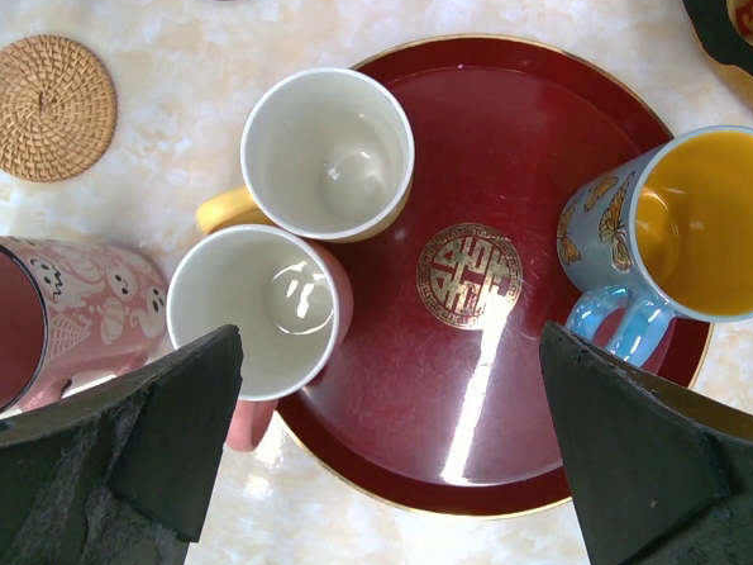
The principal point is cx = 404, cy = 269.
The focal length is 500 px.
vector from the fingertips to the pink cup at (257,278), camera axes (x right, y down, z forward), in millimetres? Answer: [-84, -15, 148]
